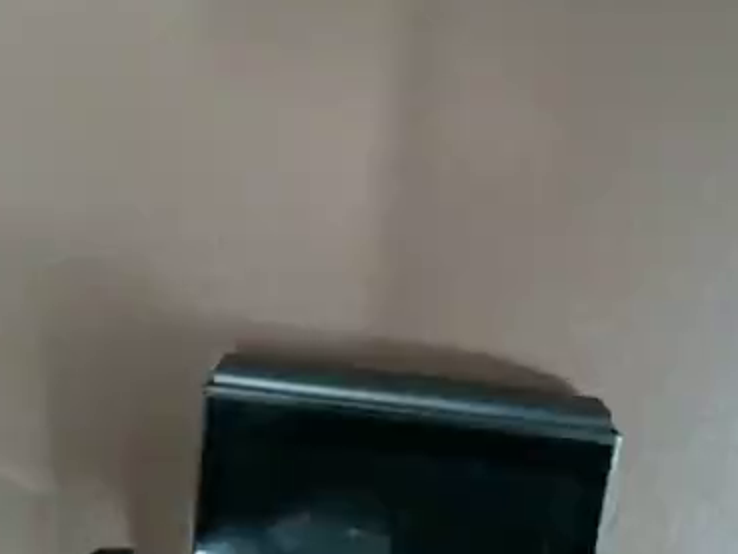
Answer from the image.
Question: If I'm looking through this camera, how far away is pixel 9,253 (mm)? Reply in plain English.
Answer: Approximately 147 millimetres.

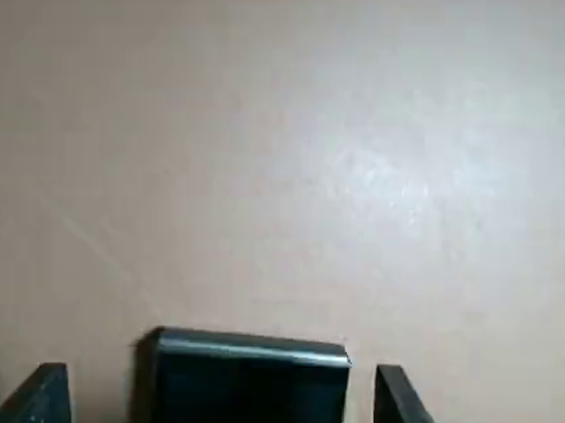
Question: If I'm looking through this camera, how far away is pixel 30,323 (mm)? Reply in plain English.
Answer: Approximately 194 millimetres.

